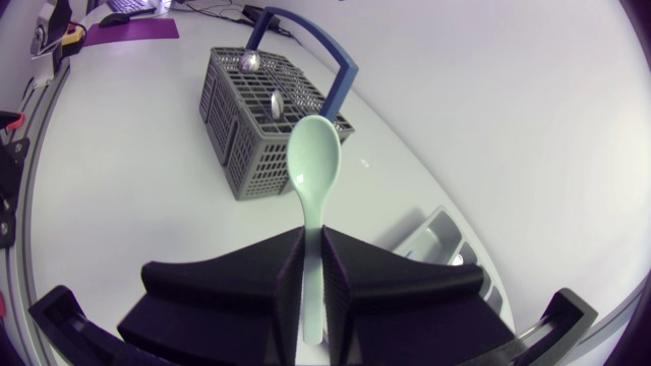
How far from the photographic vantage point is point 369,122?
0.670 metres

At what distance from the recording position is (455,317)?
0.114ft

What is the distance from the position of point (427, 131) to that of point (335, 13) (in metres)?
0.594

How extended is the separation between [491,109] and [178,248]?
2.405 ft

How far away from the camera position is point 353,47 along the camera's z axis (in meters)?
0.759

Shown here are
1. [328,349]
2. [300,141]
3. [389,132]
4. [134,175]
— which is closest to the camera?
[300,141]

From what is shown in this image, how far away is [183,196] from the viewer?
0.258 meters

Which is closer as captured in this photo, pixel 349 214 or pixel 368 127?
pixel 349 214

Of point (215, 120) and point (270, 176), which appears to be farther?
point (215, 120)

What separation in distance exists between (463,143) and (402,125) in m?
0.209

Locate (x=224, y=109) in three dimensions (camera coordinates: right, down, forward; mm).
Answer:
(-123, -83, 285)

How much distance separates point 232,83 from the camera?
0.837ft

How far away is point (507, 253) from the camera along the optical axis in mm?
488

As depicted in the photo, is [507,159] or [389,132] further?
[389,132]

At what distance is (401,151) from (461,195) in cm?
23.2

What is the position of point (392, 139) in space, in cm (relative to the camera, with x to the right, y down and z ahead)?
(22.7, -9.5, 66.2)

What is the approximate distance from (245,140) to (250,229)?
4.39 inches

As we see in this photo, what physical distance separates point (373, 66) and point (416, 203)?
49.3 centimetres

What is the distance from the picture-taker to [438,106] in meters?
0.598

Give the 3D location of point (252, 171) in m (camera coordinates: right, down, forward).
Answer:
(-0.071, 0.000, 0.255)

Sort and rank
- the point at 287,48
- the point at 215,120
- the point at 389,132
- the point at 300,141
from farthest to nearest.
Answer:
the point at 287,48
the point at 389,132
the point at 215,120
the point at 300,141

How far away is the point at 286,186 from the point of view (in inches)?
12.68

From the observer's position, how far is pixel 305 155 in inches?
3.98
